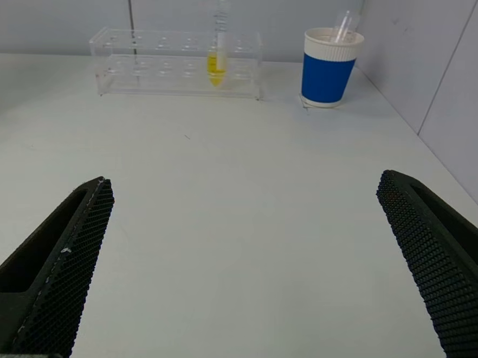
Report the longest visible dimension of the cup at 330,56. No need to be exact. Write numbers in words. Answer: one hundred eight millimetres
Quick check: width of the cup at 330,56? No need to be exact. Write numbers in words. Answer: sixty-four millimetres
Let me know the depth of the cup at 330,56. No need to be exact. Write numbers in words. Answer: four hundred fifty millimetres
